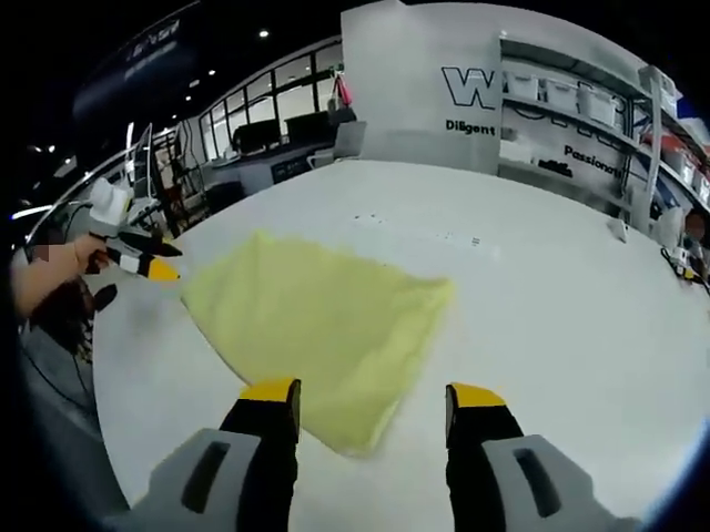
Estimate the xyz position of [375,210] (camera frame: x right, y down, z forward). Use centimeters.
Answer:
(1.9, -13.9, 47.7)

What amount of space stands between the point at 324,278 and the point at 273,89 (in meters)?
4.649

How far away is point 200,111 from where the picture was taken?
3.523m

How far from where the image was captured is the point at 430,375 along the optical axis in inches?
7.22

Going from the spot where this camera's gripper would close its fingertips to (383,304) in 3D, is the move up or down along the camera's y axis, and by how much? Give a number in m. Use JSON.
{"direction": "up", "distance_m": 0.026}

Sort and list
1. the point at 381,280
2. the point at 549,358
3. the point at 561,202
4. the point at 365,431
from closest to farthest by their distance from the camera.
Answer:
1. the point at 365,431
2. the point at 549,358
3. the point at 381,280
4. the point at 561,202

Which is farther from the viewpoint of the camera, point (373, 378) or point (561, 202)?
point (561, 202)

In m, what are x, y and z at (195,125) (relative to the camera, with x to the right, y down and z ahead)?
(-4.085, -3.612, 3.582)

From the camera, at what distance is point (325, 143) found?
221.5cm

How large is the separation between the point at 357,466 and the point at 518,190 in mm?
813

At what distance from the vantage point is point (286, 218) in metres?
0.482

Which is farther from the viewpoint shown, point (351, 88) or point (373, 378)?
point (351, 88)

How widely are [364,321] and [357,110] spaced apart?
276.0cm

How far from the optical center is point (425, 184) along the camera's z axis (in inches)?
24.48

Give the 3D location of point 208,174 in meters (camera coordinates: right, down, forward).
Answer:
(-2.149, -1.384, 2.418)

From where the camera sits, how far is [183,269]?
35.6 cm

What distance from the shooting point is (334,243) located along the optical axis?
37.4 centimetres

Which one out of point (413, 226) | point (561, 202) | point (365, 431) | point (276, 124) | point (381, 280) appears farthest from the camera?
point (276, 124)

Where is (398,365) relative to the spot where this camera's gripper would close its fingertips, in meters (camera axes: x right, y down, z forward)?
(0.016, 0.021, 0.061)

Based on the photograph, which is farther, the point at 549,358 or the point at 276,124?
the point at 276,124

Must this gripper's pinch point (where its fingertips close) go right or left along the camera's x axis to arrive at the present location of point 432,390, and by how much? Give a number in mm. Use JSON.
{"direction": "right", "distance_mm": 43}

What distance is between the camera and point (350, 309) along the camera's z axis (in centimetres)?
24.4

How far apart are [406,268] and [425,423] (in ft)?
0.653

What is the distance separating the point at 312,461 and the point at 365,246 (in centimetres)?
29.7

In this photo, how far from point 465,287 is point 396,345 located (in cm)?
12.4

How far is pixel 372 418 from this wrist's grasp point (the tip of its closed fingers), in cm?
6.0

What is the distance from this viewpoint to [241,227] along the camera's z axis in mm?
477
